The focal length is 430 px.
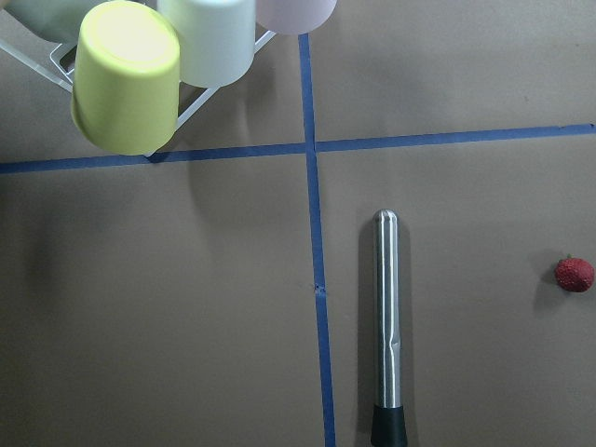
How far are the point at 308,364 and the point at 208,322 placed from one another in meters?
0.100

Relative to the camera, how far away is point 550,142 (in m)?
0.403

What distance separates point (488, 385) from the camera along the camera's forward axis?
39.5 cm

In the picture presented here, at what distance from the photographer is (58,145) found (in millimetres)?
409

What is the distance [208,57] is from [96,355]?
287 mm

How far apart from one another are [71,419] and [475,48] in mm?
512

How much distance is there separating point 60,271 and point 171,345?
0.125 m

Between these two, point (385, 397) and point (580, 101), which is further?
point (580, 101)

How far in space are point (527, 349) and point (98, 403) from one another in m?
0.398

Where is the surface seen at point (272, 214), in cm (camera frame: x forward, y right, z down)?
(40.4, -2.4, -1.1)

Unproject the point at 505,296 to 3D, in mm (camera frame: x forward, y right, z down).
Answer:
(398, 190, 65)

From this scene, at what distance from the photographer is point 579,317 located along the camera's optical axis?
1.299 feet

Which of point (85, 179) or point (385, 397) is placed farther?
point (85, 179)

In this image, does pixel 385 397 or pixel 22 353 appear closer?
pixel 385 397

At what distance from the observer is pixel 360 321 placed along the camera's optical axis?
39.9cm

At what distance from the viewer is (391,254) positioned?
1.257 ft

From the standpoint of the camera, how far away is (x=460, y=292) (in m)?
0.398

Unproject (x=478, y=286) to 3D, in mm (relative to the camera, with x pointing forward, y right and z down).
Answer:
(398, 165, 55)

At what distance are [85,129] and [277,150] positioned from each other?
166 mm

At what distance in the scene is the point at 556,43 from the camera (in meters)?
0.407

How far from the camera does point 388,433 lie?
371mm
